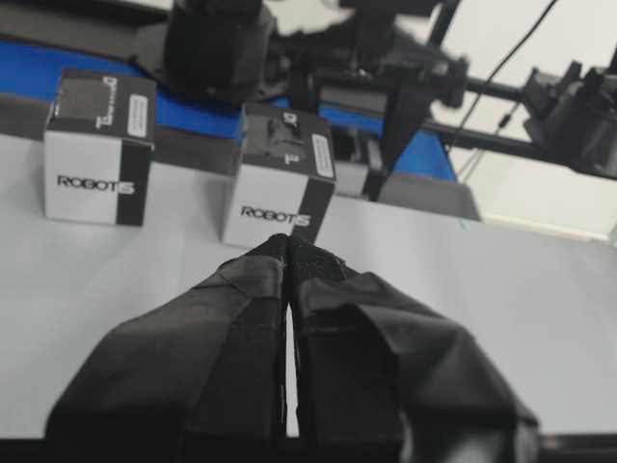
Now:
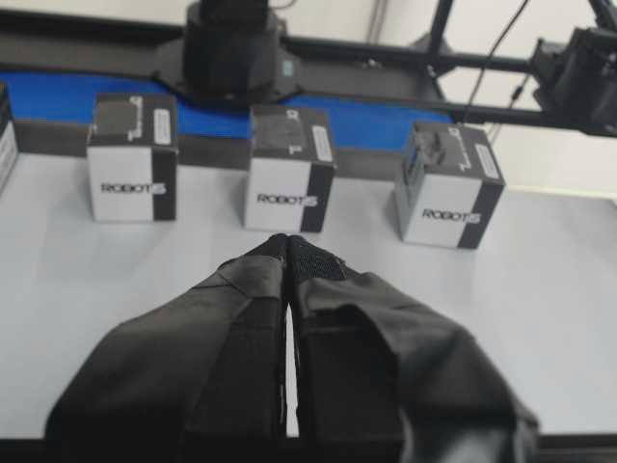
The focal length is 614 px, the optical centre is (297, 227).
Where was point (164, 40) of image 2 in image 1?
[146, 22]
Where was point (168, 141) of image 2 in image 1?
[143, 133]
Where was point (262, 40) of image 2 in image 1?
[253, 34]
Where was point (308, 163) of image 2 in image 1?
[305, 177]
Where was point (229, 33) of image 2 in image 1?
[219, 23]
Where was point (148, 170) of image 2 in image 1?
[116, 165]
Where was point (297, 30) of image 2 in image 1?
[288, 28]
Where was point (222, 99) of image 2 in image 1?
[203, 93]
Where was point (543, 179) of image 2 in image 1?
[512, 209]
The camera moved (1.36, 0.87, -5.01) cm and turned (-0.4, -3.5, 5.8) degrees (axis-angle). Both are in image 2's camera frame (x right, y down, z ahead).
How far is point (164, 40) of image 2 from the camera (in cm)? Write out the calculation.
Match in image 1: (146, 22)
Lens distortion: small
Corrected for the turn = (146, 22) rotated by (0.4, 3.5, -5.8) degrees = (165, 34)
Parallax in y = 34 - 40 = -6 px, too small to triangulate
Depth ~ 92.4 cm
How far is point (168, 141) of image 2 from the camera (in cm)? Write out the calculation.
Match in image 1: (143, 133)
Lens distortion: small
Corrected for the turn = (143, 133) rotated by (0.4, 3.5, -5.8) degrees = (173, 144)
Parallax in x = 173 - 168 = 5 px, too small to triangulate
Depth ~ 34.3 cm
